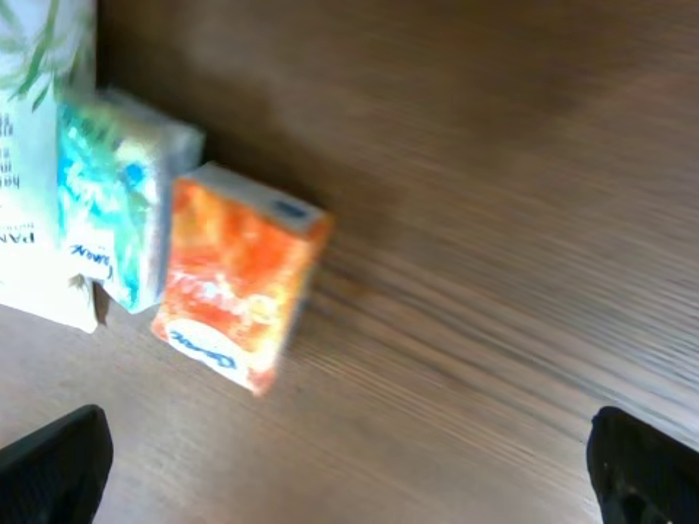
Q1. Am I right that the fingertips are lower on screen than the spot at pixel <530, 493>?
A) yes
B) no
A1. B

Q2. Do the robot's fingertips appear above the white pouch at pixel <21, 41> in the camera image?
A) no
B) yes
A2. A

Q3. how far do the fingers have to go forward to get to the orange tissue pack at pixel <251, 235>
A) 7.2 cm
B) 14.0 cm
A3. A

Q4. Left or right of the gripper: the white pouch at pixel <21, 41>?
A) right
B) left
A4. B

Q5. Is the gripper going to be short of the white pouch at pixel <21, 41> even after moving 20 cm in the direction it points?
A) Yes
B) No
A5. B

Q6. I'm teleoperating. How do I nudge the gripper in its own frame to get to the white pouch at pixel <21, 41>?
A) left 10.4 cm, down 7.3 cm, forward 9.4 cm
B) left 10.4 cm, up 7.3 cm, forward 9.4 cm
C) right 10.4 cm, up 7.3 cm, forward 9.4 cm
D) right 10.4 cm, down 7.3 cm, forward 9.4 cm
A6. B

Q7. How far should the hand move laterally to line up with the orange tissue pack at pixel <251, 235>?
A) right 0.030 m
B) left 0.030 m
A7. B

